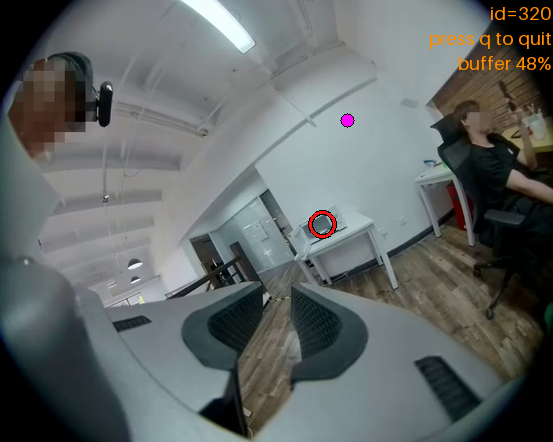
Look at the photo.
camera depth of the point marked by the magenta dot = 1.31 m.
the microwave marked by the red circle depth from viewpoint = 1.35 m.
